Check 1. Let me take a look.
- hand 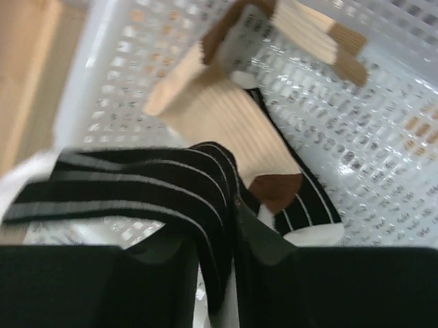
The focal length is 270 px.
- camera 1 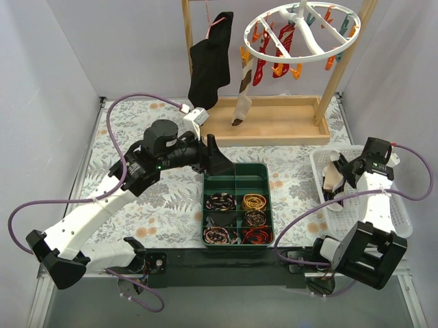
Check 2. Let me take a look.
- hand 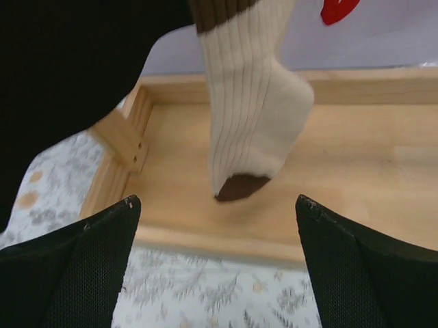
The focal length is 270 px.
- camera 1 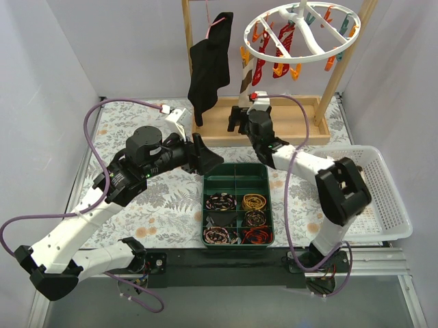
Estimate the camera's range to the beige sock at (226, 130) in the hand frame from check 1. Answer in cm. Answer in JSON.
{"answer_cm": 22.2}

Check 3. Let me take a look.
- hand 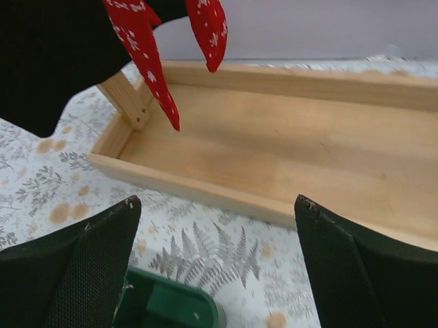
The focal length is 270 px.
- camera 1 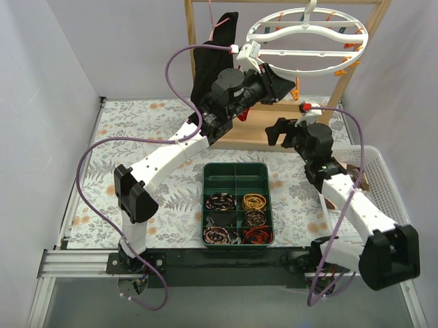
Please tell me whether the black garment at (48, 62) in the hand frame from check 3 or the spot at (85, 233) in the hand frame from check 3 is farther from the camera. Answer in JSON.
{"answer": "black garment at (48, 62) in the hand frame from check 3"}

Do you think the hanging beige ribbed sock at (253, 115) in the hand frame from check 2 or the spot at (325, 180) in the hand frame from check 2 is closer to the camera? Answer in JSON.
{"answer": "hanging beige ribbed sock at (253, 115) in the hand frame from check 2"}

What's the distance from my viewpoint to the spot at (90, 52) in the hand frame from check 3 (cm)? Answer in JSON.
{"answer_cm": 30.9}

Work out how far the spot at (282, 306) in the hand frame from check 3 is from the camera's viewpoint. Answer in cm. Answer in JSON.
{"answer_cm": 31.6}

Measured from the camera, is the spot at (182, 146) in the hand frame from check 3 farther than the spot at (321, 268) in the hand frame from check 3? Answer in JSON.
{"answer": true}

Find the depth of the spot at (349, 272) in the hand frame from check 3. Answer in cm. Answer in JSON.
{"answer_cm": 8.5}

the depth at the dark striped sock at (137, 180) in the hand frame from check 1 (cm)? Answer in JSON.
{"answer_cm": 10.3}

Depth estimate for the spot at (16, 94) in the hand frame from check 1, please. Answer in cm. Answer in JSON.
{"answer_cm": 32.4}

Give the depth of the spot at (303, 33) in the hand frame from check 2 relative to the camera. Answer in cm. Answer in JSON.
{"answer_cm": 38.9}

